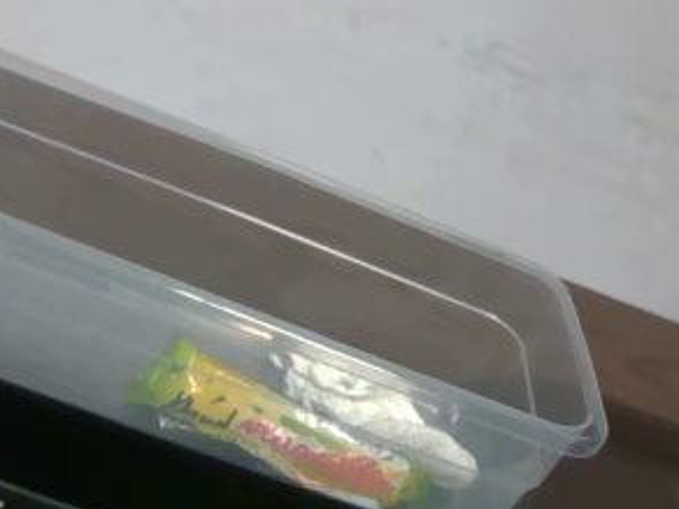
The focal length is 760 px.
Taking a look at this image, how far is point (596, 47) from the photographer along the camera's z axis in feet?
1.807

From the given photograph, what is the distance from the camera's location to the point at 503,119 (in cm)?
57.8

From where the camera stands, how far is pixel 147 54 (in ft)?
1.885

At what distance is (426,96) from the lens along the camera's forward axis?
57.5cm

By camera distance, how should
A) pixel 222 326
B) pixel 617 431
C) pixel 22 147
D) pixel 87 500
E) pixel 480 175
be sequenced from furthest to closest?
pixel 480 175 → pixel 617 431 → pixel 22 147 → pixel 87 500 → pixel 222 326

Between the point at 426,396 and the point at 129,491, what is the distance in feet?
0.374

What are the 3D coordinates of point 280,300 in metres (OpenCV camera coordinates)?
(-0.030, 0.024, 0.385)

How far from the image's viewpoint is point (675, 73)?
0.555 m

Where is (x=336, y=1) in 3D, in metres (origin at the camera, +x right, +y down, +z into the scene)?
(-0.003, -0.179, 0.549)

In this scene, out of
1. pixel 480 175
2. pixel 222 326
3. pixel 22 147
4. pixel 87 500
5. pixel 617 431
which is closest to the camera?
pixel 222 326

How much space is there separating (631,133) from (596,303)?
13.7 cm

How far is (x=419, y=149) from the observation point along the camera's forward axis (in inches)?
23.38

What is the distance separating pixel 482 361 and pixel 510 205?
25.7cm

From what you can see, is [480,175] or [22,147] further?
[480,175]

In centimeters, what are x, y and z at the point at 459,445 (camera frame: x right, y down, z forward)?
(4.2, 6.7, 26.3)

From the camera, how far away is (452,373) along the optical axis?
1.270 ft

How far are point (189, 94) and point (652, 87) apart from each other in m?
0.343

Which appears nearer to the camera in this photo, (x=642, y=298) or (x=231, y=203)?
(x=231, y=203)

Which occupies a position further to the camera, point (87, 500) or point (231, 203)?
point (231, 203)

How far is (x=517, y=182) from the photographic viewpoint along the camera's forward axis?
60.0 centimetres

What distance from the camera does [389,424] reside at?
0.262 metres

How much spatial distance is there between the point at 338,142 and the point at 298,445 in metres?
0.359
